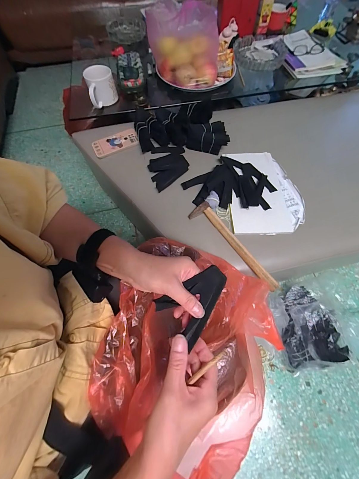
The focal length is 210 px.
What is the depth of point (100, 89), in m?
0.673
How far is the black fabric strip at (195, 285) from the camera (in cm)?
30.2
